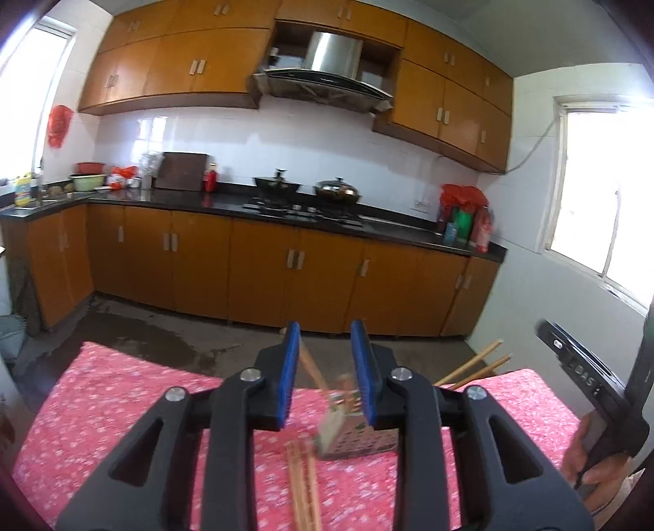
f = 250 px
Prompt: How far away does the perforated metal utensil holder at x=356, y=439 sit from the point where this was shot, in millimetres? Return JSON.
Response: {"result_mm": 283}

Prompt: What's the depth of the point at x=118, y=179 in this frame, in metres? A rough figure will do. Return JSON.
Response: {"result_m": 1.41}

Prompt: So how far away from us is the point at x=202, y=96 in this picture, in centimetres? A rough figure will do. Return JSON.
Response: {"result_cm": 124}

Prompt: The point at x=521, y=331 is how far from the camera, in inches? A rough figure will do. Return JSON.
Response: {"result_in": 53}

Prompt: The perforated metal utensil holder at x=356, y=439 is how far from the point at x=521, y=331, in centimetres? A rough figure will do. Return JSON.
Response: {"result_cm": 174}

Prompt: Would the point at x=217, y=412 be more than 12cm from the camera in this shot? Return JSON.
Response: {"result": false}

